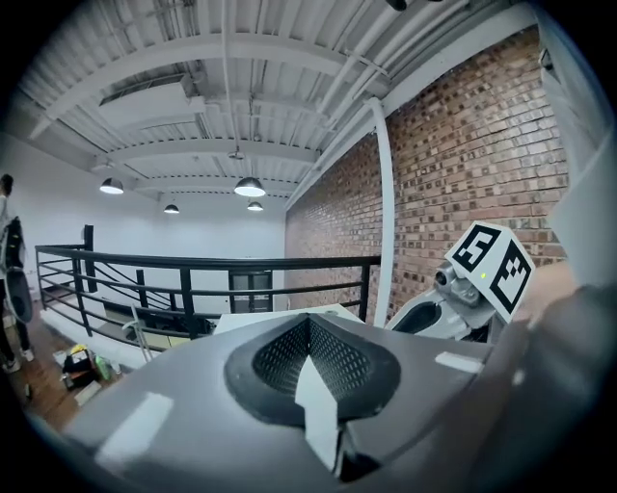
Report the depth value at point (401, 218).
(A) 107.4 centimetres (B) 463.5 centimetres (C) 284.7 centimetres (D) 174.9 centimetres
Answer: A
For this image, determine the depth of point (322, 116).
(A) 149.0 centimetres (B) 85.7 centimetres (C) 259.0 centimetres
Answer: A
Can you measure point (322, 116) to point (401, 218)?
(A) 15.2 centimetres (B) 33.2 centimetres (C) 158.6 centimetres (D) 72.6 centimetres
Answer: C
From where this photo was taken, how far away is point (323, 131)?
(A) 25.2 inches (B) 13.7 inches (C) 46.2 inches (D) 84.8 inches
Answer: D
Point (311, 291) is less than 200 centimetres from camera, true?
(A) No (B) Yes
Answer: B
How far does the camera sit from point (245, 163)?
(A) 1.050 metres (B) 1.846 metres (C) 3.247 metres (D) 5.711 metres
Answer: C
